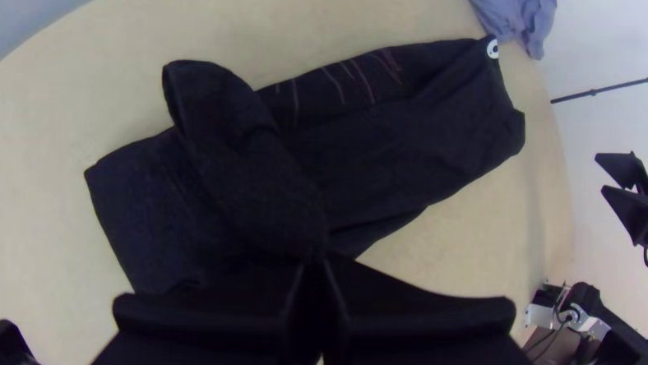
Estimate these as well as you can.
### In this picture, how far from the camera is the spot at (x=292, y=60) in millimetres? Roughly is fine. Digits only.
244

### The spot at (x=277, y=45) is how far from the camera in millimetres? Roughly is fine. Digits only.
239

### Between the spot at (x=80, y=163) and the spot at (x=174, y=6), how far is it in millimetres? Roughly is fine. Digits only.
166

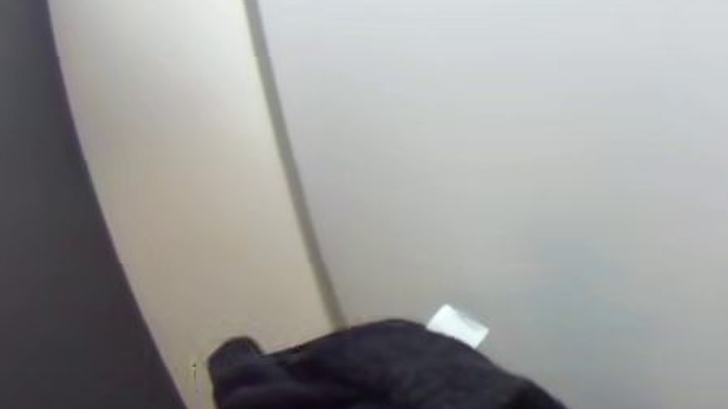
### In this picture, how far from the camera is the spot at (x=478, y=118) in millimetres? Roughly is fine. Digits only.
567

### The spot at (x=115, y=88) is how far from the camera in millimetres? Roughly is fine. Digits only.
936

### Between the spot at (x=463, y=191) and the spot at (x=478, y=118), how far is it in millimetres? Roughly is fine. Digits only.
85

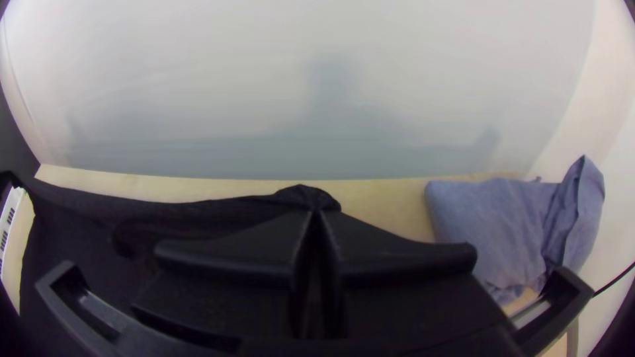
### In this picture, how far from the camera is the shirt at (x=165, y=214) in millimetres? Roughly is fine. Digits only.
213

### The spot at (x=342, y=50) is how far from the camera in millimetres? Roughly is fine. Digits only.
276

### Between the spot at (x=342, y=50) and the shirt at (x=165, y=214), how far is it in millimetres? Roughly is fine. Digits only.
300

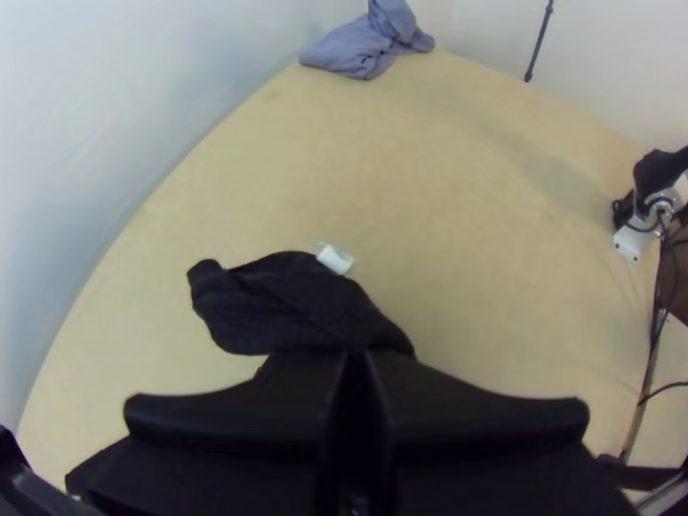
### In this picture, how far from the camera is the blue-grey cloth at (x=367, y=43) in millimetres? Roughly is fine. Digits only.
523

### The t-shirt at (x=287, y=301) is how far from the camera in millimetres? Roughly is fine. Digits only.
120

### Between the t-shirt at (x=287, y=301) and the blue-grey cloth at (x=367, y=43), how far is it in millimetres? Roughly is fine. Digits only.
585

